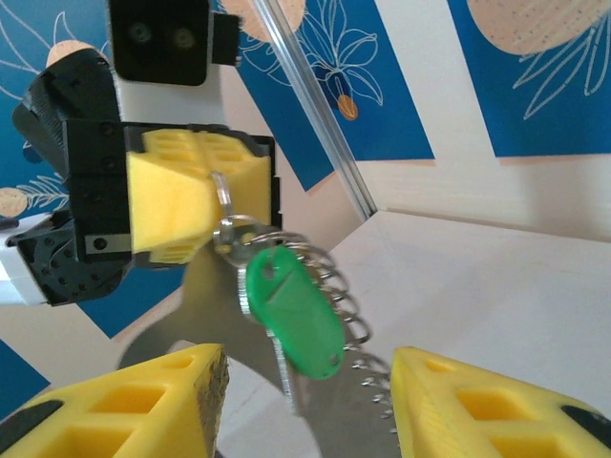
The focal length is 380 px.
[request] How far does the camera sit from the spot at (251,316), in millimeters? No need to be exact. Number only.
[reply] 109
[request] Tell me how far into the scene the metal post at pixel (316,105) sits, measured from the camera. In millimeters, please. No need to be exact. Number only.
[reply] 864
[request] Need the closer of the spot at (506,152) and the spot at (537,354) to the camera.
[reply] spot at (537,354)
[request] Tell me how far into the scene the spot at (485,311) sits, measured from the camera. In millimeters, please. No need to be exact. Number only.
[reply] 518
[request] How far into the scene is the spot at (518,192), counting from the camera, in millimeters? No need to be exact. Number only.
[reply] 600
